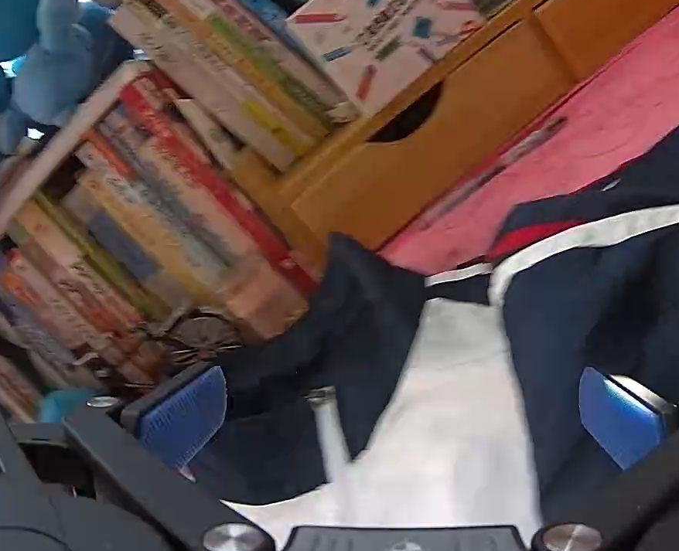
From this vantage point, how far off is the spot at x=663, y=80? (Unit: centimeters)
Roughly 32.8 cm

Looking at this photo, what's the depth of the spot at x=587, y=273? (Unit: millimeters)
Roughly 172 mm

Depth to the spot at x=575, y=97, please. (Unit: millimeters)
Roughly 396 mm

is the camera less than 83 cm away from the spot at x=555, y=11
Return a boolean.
True

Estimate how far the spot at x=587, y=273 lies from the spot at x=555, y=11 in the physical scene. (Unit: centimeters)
Roughly 30.2 cm

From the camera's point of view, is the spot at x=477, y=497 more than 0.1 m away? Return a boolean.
True

